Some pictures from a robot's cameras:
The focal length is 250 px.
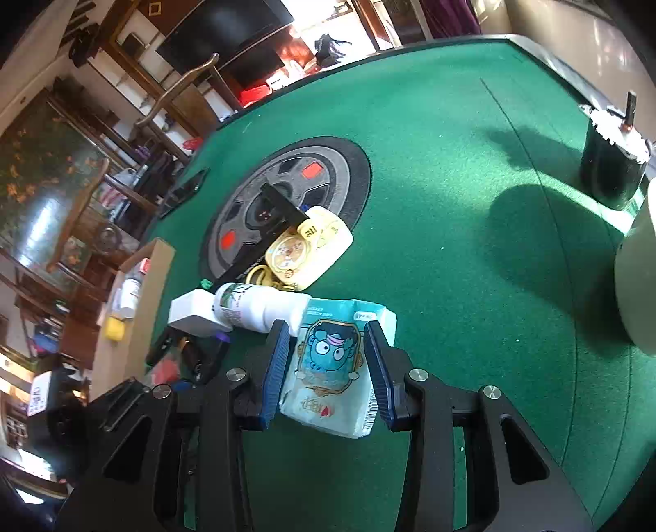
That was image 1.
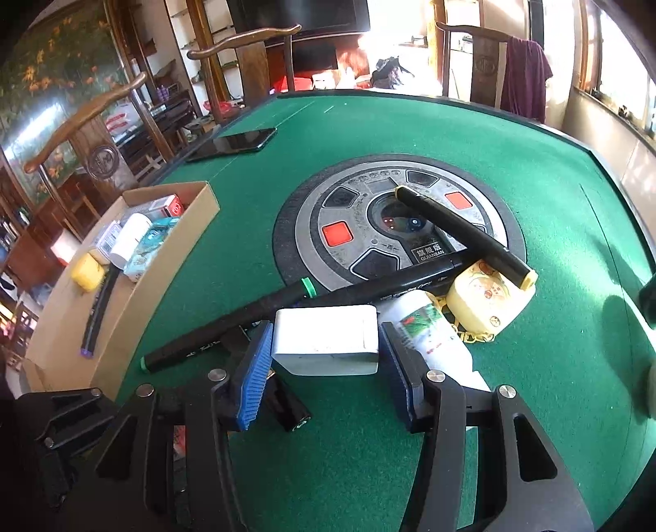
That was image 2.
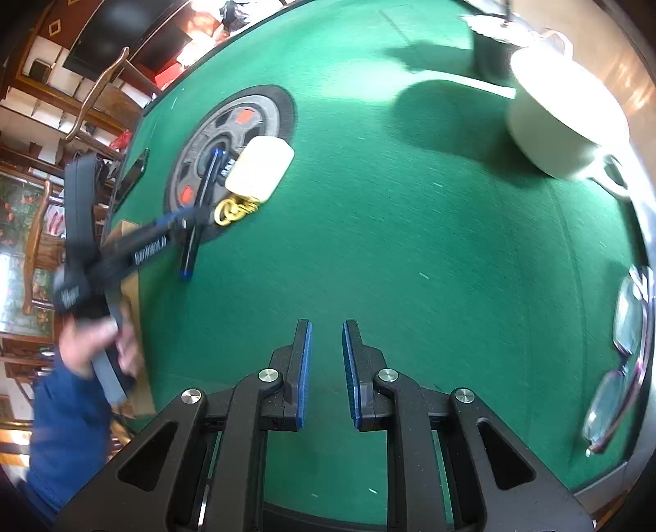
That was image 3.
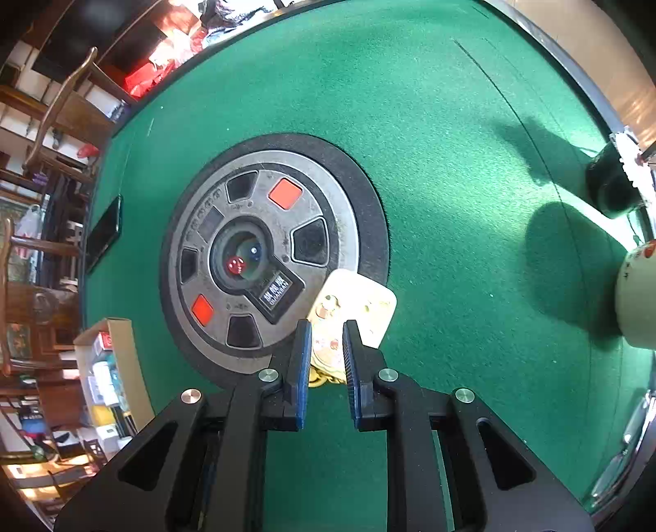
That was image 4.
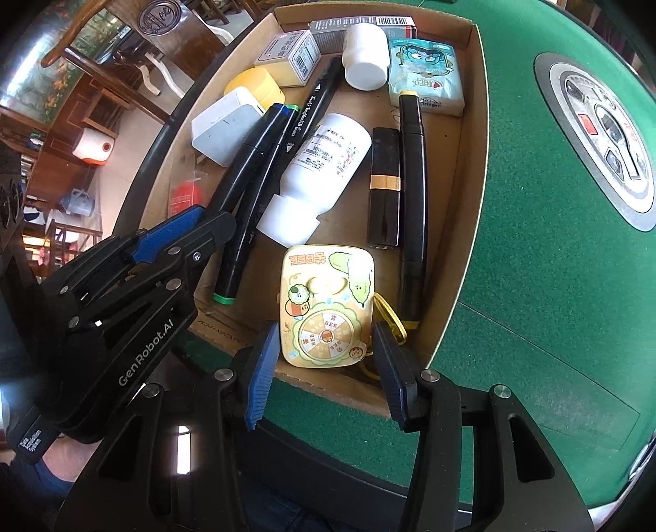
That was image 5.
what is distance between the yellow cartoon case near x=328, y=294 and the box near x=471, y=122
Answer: 0.135 m
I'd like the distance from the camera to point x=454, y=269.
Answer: 0.107 m
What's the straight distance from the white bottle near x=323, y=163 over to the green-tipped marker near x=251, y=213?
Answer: 0.057 m
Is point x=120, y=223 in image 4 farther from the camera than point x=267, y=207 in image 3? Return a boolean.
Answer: true
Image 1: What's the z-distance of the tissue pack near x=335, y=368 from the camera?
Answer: 0.123 m
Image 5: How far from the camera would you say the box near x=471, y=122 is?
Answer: 0.118 m
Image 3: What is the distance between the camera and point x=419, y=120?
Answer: 0.166 m
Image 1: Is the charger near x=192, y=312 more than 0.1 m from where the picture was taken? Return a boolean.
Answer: true
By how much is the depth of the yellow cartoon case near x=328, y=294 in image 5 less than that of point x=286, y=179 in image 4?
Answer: 0.078 m
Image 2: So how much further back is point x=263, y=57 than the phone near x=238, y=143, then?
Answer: 0.299 m
